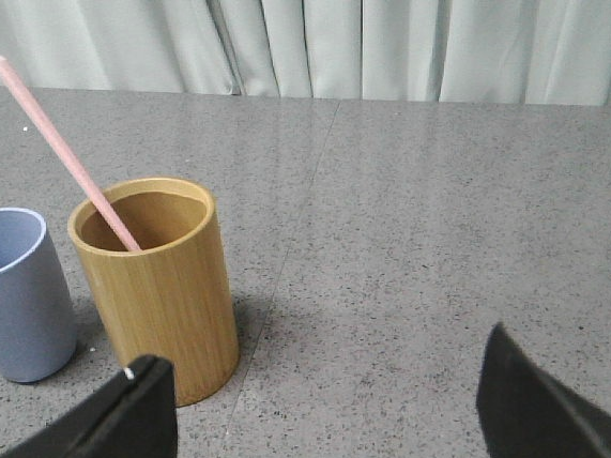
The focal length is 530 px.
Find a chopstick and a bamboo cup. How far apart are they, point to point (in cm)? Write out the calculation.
Chopstick: at (65, 153), depth ≈ 30.2 cm
Bamboo cup: at (163, 285), depth ≈ 29.5 cm
Difference across the image ≈ 9.3 cm
Depth difference = 30.2 - 29.5 = 0.7 cm
Distance = √(difference across the image² + depth difference²) = √(9.3² + 0.7²) = 9.3 cm
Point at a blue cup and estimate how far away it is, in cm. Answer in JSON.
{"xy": [13, 294], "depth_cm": 31.8}
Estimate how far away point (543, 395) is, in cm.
8.9
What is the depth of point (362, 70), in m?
0.73
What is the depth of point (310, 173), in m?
0.59
